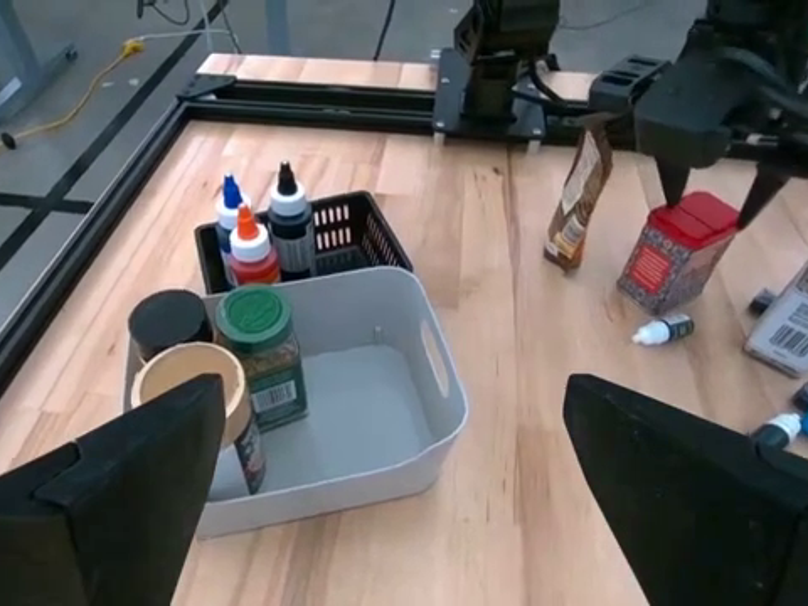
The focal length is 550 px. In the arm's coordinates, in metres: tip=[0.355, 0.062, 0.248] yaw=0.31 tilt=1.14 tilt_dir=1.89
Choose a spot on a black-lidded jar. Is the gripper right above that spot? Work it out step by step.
Black-lidded jar: at (167, 320)
Where the gripper would land: below the image
Gap right in the image ≈ -0.116 m
Gap up in the image ≈ 0.149 m
Image right, in the arm's axes = (cos(yaw), sin(yaw)) = (cos(0.31), sin(0.31)) = (0.952, 0.305)
Image up, in the arm's axes = (-sin(yaw), cos(yaw)) = (-0.305, 0.952)
Move = gap right × image right + gap up × image up = -0.116 × (0.952, 0.305) + 0.149 × (-0.305, 0.952) = (-0.156, 0.106) m
Target = tip + move = (0.355, 0.062) + (-0.156, 0.106) = (0.199, 0.168) m
Length of the move = √((-0.156)² + 0.106²) = 0.189 m
Lined up (within 0.02 m)? 0.189 ≥ 0.02, so no
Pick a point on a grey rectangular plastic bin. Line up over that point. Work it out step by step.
Grey rectangular plastic bin: at (354, 457)
Where the gripper would land: below the image
Gap right in the image ≈ -0.015 m
Gap up in the image ≈ 0.130 m
Image right, in the arm's axes = (cos(yaw), sin(yaw)) = (cos(0.31), sin(0.31)) = (0.952, 0.305)
Image up, in the arm's axes = (-sin(yaw), cos(yaw)) = (-0.305, 0.952)
Move = gap right × image right + gap up × image up = -0.015 × (0.952, 0.305) + 0.130 × (-0.305, 0.952) = (-0.054, 0.119) m
Target = tip + move = (0.355, 0.062) + (-0.054, 0.119) = (0.301, 0.181) m
Length of the move = √((-0.054)² + 0.119²) = 0.131 m
Lined up before the move (within 0.02 m)? 0.131 ≥ 0.02, so no
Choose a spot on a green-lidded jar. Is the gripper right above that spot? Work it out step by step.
Green-lidded jar: at (256, 335)
Where the gripper would land: below the image
Gap right in the image ≈ -0.067 m
Gap up in the image ≈ 0.144 m
Image right, in the arm's axes = (cos(yaw), sin(yaw)) = (cos(0.31), sin(0.31)) = (0.952, 0.305)
Image up, in the arm's axes = (-sin(yaw), cos(yaw)) = (-0.305, 0.952)
Move = gap right × image right + gap up × image up = -0.067 × (0.952, 0.305) + 0.144 × (-0.305, 0.952) = (-0.108, 0.117) m
Target = tip + move = (0.355, 0.062) + (-0.108, 0.117) = (0.247, 0.179) m
Length of the move = √((-0.108)² + 0.117²) = 0.159 m
Lined up (within 0.02 m)? 0.159 ≥ 0.02, so no
